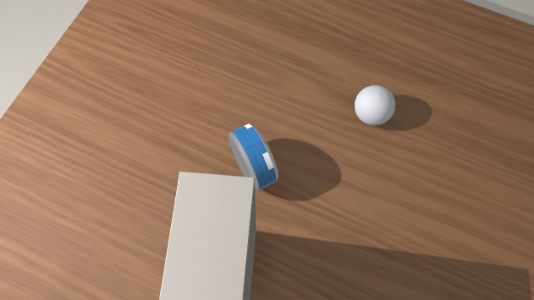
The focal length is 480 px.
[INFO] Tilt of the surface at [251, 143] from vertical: 87 deg
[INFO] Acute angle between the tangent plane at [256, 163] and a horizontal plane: 32 deg
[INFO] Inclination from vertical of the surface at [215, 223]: 90 deg
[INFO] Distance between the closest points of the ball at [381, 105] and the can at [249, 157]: 0.146 m
